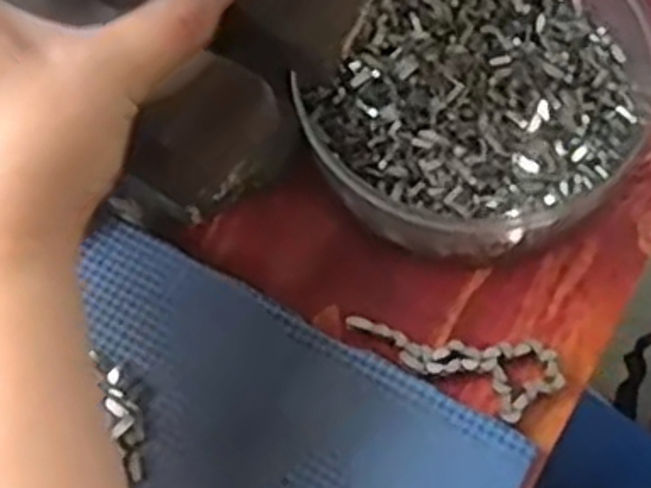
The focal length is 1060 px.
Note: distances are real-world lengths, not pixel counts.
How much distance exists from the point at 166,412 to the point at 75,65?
13.9 centimetres

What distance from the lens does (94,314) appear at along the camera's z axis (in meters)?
0.404

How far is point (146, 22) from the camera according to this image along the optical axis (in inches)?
12.67

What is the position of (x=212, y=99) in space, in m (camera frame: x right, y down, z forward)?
(-0.037, -0.048, 0.350)

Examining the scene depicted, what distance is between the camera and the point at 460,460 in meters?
0.380

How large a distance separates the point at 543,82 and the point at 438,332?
0.111 m

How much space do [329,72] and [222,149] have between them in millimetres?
53

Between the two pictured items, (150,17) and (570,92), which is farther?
(570,92)

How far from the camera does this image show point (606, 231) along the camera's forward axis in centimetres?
41.9

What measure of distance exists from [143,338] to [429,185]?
0.125 metres

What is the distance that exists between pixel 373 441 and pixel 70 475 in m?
0.130

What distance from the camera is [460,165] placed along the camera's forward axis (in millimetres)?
415

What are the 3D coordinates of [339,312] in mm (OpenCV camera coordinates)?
(6, 27, 411)

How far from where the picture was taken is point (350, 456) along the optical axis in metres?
0.384

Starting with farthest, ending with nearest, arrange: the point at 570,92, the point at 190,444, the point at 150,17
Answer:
1. the point at 570,92
2. the point at 190,444
3. the point at 150,17

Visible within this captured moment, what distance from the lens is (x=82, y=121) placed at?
1.030ft

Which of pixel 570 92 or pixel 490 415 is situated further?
pixel 570 92

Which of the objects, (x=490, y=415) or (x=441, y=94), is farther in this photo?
(x=441, y=94)

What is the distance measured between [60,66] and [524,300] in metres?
0.198

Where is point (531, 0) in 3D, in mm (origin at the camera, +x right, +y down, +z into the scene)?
(86, -102, 438)

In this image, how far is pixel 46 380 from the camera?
29.3cm

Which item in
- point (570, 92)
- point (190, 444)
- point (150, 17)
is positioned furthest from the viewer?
point (570, 92)

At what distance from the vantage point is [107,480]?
11.79 inches
